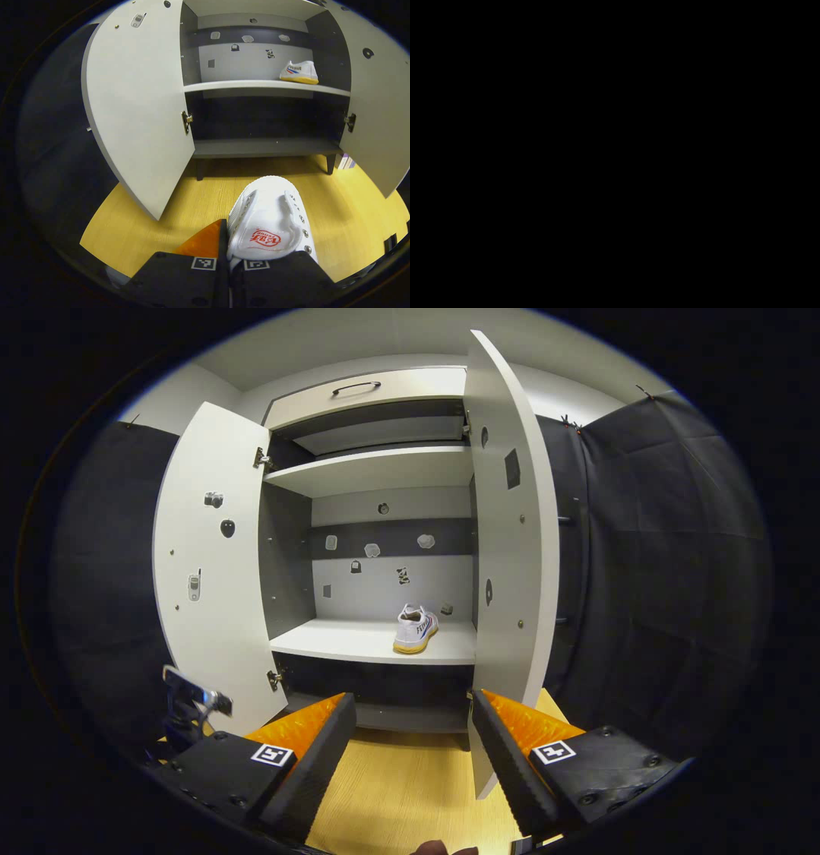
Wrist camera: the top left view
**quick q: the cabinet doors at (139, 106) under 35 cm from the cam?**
yes

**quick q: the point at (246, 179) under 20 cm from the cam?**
no

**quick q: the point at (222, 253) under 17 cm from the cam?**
yes

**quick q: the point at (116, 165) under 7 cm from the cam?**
no

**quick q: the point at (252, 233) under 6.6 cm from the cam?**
no

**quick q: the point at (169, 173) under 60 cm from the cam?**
yes

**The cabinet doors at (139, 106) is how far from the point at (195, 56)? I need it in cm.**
Around 41.3 cm, point to point.

